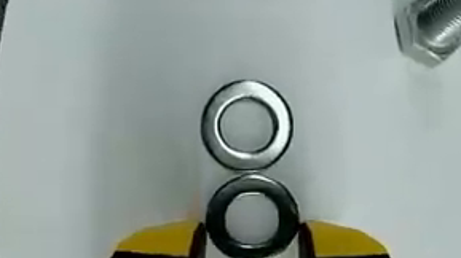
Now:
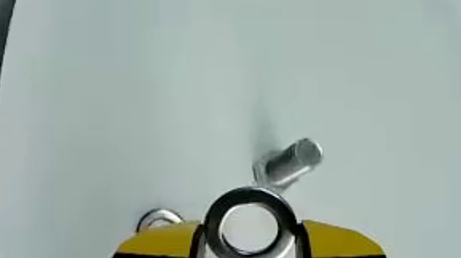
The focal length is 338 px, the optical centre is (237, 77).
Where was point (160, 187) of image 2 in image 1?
[248, 46]
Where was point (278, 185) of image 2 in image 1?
[436, 52]
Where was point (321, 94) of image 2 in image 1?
out of view
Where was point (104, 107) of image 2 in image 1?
out of view
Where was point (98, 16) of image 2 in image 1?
out of view
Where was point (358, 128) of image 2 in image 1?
out of view
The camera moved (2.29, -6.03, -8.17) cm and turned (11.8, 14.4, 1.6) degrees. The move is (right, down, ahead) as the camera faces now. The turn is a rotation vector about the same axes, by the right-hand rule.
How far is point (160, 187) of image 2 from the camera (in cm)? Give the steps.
Match in image 1: (248, 46)
Lens distortion: too large to triangulate
Estimated depth ≈ 22.3 cm
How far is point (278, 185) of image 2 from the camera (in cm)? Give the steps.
Match in image 1: (436, 52)
Lens distortion: too large to triangulate
Estimated depth ≈ 22.6 cm
